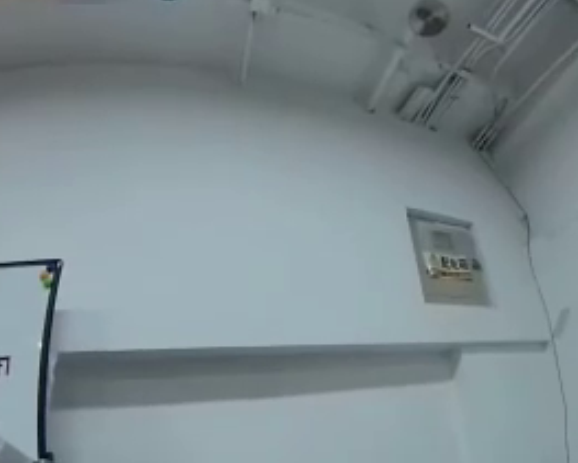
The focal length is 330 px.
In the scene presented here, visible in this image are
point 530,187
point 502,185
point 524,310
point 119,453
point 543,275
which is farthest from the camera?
point 502,185

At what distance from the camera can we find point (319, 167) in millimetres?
1822

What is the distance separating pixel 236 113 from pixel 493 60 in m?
1.581

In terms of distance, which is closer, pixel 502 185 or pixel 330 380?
pixel 330 380

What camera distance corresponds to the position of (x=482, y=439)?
3.637ft

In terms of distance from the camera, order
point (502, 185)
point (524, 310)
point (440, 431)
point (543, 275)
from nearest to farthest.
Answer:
point (440, 431), point (524, 310), point (543, 275), point (502, 185)

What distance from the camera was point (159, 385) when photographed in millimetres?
1205

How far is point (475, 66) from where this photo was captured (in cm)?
199.7

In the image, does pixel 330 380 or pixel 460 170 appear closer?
pixel 330 380

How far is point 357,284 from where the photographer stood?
143.3 centimetres

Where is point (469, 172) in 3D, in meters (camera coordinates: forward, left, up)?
(2.162, -1.183, 0.480)

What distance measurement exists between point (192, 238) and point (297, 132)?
2.815 ft

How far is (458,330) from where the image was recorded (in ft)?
4.519

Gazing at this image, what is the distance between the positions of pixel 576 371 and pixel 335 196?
1.672 metres

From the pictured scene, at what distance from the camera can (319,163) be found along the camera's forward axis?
1.839 m

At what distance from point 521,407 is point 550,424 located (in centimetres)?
23.4

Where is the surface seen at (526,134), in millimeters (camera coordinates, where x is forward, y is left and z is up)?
(2083, -1587, 826)

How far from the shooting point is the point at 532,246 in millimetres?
1844

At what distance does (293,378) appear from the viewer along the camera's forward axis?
1.278 metres

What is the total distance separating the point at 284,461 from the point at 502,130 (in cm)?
258.8

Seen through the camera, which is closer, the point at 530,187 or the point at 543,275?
the point at 543,275

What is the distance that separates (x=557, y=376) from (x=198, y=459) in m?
1.900

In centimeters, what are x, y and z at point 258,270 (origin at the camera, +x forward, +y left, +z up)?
(139.6, 12.3, -15.2)
